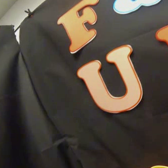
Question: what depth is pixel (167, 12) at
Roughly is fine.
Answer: 56 cm.

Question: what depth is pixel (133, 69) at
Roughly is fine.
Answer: 68 cm.

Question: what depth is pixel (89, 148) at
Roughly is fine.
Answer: 85 cm.

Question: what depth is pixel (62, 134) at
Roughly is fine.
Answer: 91 cm.

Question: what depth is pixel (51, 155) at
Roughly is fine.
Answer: 80 cm.

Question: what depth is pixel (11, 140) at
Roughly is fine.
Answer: 73 cm.

